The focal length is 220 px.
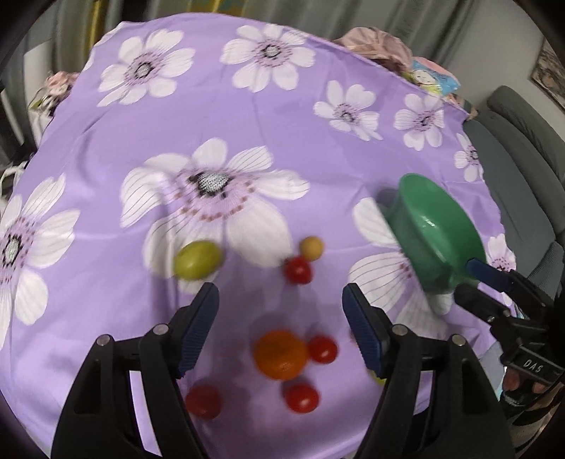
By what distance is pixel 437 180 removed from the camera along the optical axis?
607 millimetres

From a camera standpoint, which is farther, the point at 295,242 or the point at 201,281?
the point at 295,242

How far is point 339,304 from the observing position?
0.218m

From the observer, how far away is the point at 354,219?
27.9 centimetres

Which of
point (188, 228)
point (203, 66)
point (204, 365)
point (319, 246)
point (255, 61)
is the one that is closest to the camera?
point (204, 365)

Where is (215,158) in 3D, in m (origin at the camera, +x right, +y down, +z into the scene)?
(-0.101, -0.107, 0.296)

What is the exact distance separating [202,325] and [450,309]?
354mm

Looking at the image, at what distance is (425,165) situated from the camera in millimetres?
627

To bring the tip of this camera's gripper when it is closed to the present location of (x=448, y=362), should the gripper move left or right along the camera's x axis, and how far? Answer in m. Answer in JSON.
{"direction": "right", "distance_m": 0.061}

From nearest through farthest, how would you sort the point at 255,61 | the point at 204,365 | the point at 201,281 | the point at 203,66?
the point at 204,365 → the point at 201,281 → the point at 203,66 → the point at 255,61

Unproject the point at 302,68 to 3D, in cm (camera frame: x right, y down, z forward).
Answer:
(5.2, -44.3, 46.9)

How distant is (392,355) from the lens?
0.064 m

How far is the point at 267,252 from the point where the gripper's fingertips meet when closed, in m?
0.105

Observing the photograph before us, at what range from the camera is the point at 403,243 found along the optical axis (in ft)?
0.822

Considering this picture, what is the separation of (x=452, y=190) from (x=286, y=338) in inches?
30.93

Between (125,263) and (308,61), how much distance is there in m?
0.624

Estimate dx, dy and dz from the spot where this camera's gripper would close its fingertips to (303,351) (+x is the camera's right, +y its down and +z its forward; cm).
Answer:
(1.6, 5.8, 1.8)

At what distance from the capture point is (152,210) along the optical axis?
185 millimetres

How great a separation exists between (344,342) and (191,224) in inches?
7.85

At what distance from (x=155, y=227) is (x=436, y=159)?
0.875m

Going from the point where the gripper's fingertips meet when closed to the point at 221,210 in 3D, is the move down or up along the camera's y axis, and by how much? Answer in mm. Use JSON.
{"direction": "up", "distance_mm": 57}

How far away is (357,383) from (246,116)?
467 mm

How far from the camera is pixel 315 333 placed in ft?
0.629

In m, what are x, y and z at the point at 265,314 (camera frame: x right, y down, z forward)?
(-0.017, 0.078, 0.192)

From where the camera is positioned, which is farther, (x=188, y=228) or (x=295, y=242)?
(x=295, y=242)

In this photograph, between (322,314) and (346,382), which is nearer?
(346,382)

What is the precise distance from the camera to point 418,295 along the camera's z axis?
213mm
